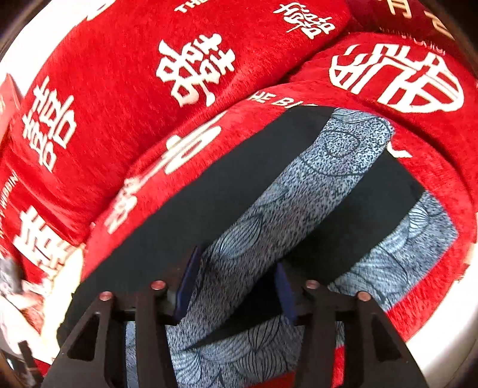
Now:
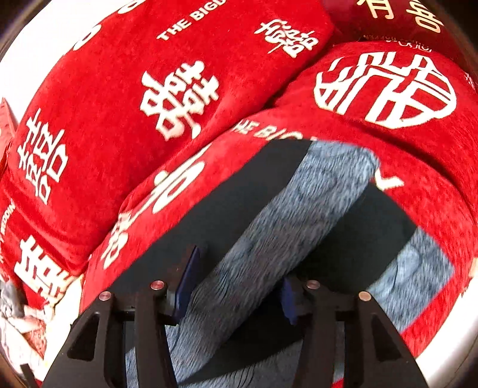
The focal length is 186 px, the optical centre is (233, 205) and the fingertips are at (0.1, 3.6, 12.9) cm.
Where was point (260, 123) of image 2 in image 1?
[276, 94]
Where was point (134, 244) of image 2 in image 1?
[145, 205]
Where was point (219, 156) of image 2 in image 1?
[237, 121]
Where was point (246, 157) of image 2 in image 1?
[266, 121]
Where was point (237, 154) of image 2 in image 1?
[256, 118]
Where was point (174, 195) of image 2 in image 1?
[189, 156]
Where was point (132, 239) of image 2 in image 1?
[142, 200]
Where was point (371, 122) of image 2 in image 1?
[383, 104]
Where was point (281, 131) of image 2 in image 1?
[298, 102]
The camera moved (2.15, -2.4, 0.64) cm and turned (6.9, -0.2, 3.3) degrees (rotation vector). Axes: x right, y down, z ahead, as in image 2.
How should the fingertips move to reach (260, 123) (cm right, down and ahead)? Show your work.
In image 1: (276, 94)
Lens distortion: too large to triangulate
Depth by eye ≈ 29.4 cm
Right of the camera ≈ 4.5 cm
Down from the camera ≈ -14.1 cm
From the fingertips = (right, down, depth) − fingertips = (4.5, -14.1, 29.4) − (0.1, 3.6, 12.9) = (4.4, -17.7, 16.5) cm
Between the fingers? no
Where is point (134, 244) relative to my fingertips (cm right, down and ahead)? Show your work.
In image 1: (145, 205)
Lens distortion: too large to triangulate
Depth by eye ≈ 27.5 cm
Right of the camera ≈ -16.7 cm
Down from the camera ≈ 6.6 cm
From the fingertips = (right, down, depth) − fingertips = (-16.7, 6.6, 27.5) − (0.1, 3.6, 12.9) = (-16.8, 3.0, 14.6) cm
Between the fingers? no
